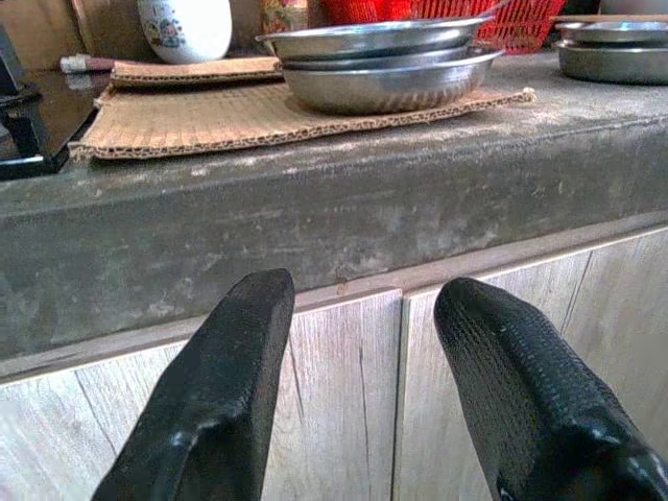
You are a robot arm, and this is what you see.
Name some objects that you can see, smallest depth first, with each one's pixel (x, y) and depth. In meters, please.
- stainless steel bowl: [390, 39]; 0.228 m
- stainless steel bowl: [426, 58]; 0.240 m
- stainless steel bowl: [360, 92]; 0.250 m
- stainless steel bowl: [646, 65]; 0.358 m
- stainless steel bowl: [601, 32]; 0.371 m

